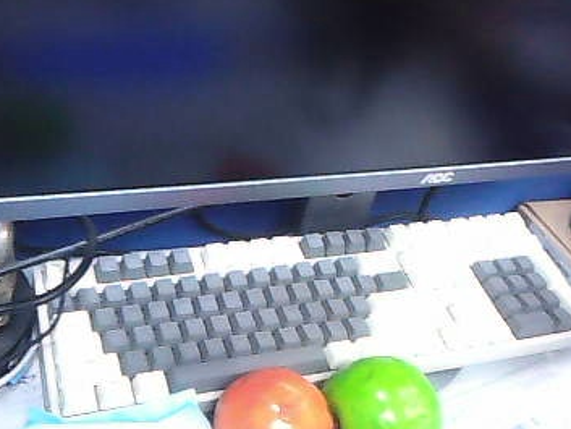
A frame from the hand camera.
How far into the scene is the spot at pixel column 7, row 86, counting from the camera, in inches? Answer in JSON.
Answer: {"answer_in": 13.4}
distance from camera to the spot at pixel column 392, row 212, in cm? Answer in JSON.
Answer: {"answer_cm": 66.5}
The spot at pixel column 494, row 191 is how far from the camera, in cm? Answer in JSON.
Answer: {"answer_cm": 71.5}
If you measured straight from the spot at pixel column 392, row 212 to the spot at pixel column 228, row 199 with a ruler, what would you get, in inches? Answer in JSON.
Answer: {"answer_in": 10.2}
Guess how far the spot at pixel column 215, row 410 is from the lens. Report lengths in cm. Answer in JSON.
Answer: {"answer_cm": 46.1}
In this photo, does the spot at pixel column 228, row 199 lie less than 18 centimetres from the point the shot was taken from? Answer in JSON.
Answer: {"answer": false}
